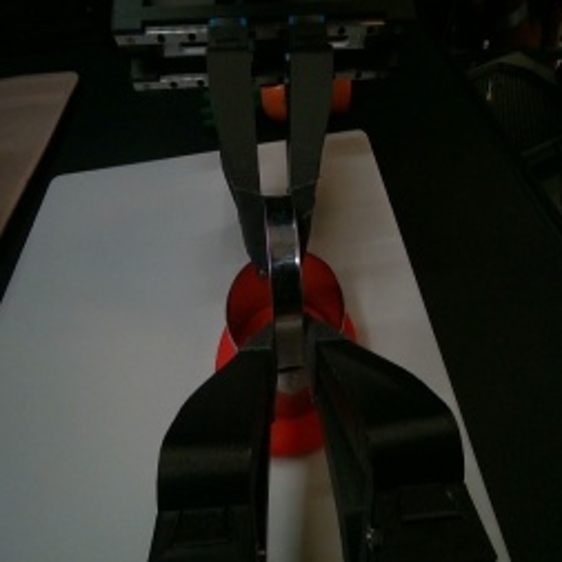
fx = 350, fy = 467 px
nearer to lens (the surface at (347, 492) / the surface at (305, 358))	The surface at (347, 492)
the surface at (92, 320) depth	8.0 inches
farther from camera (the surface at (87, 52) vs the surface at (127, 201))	The surface at (87, 52)
